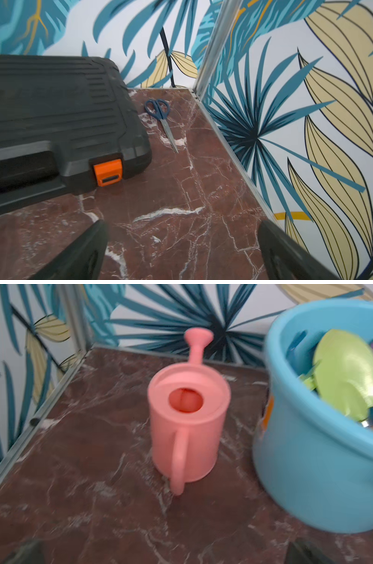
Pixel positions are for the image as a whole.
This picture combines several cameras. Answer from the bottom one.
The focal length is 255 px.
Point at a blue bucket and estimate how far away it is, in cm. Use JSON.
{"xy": [333, 477], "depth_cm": 22.2}
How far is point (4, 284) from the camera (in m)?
0.379
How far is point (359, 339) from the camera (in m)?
0.291
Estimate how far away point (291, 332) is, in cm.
29.6
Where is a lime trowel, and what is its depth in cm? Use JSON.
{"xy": [347, 379], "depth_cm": 29.0}
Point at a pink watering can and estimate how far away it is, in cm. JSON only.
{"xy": [188, 417], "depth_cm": 26.8}
